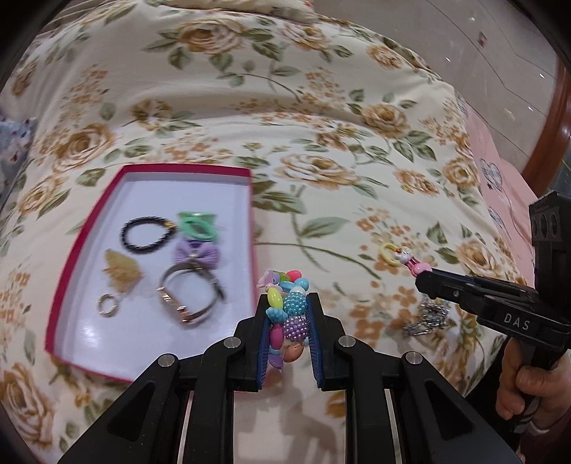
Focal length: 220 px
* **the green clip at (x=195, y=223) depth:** 23.7 centimetres
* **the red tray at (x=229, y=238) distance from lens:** 25.3 centimetres
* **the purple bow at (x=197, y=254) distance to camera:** 21.2 centimetres
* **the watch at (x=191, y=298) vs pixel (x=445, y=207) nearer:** The watch at (x=191, y=298)
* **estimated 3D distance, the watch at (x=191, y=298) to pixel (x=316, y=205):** 21.9 centimetres
